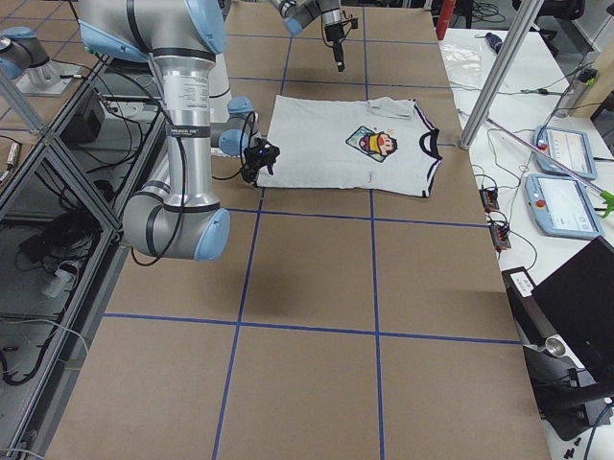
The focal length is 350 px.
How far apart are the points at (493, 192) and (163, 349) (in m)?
1.28
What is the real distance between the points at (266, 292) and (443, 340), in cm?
52.9
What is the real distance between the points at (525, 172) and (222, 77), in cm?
128.5
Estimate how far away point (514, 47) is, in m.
1.08
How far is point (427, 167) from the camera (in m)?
1.38
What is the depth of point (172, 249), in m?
0.74
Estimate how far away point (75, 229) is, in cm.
199.7
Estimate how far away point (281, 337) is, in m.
1.00
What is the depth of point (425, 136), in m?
1.47
